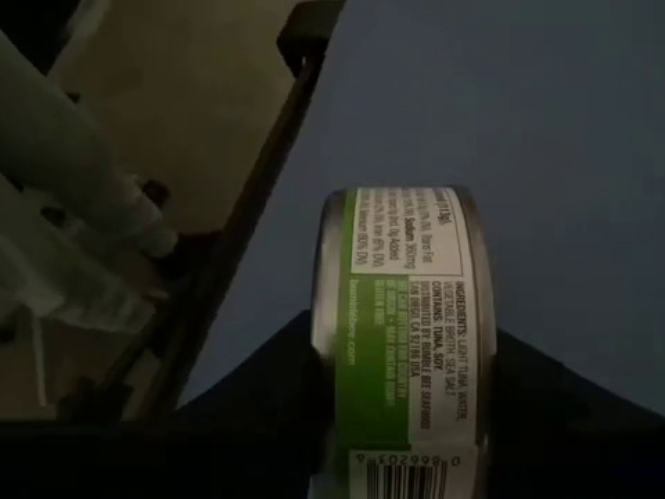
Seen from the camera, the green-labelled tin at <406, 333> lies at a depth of 0.08 m.
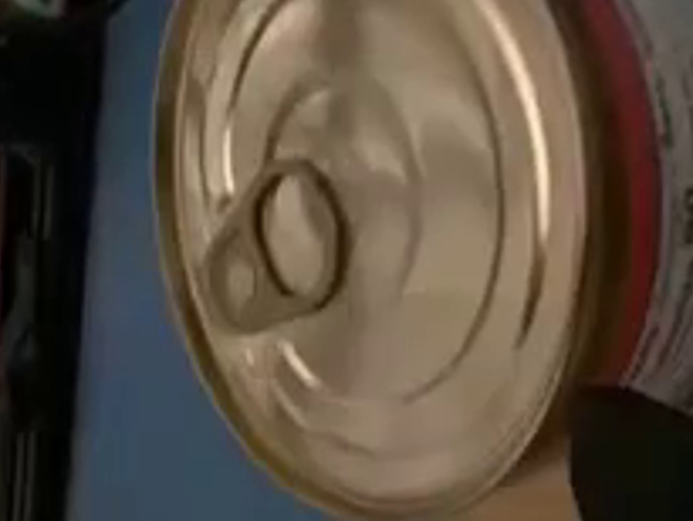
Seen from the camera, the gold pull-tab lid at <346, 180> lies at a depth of 0.15 m.
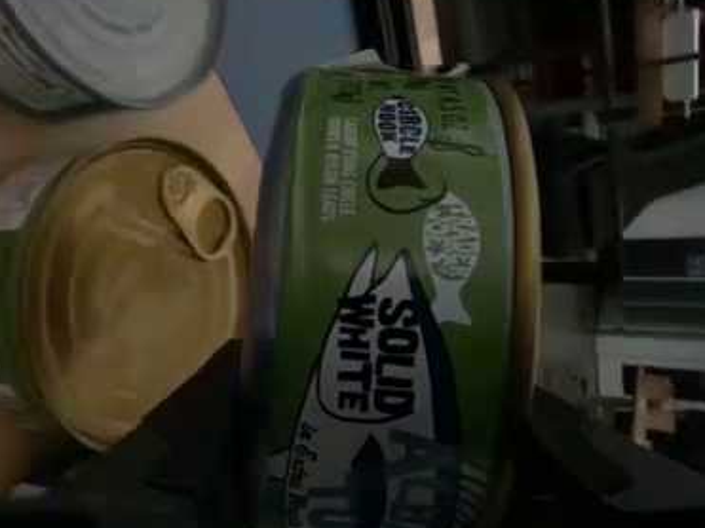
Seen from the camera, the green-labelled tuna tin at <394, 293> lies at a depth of 0.08 m.
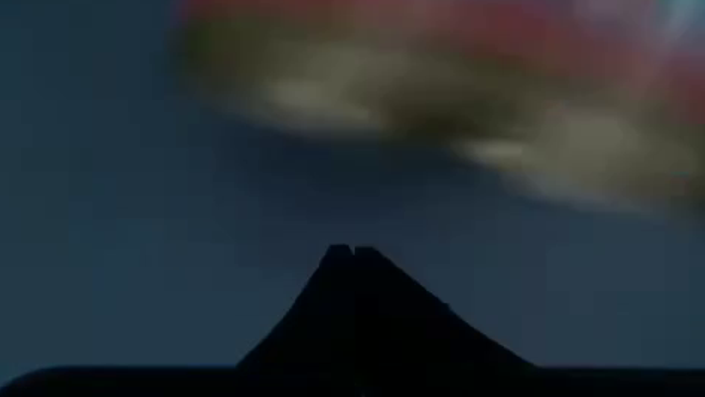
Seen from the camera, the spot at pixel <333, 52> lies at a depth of 0.11 m.
